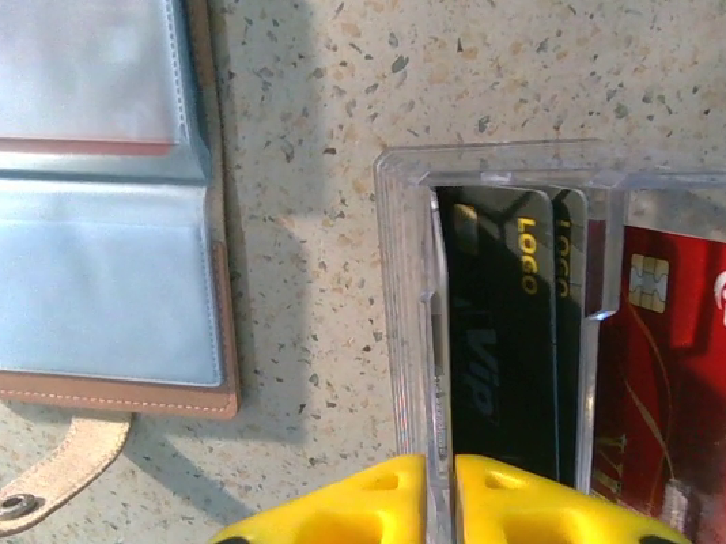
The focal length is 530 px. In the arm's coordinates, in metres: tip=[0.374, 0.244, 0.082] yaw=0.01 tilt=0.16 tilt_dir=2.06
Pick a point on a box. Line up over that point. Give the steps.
Box: pixel (405, 305)
Where the gripper would land: (450, 384)
Offset right in the picture ≈ -0.015 m
Offset up in the picture ≈ 0.006 m
Picture right, in the arm's axes = (cos(yaw), sin(yaw)) = (cos(0.01), sin(0.01)) = (1.000, 0.010)
Picture up, in the arm's axes = (-sin(yaw), cos(yaw)) = (-0.010, 1.000)
Move = offset right × picture right + offset up × picture up = -0.015 × (1.000, 0.010) + 0.006 × (-0.010, 1.000) = (-0.015, 0.006) m
Goal = tip + move = (0.374, 0.244) + (-0.015, 0.006) = (0.359, 0.250) m
Length of the move = √((-0.015)² + 0.006²) = 0.016 m
Already lined up (within 0.02 m)? 0.016 < 0.02, so yes
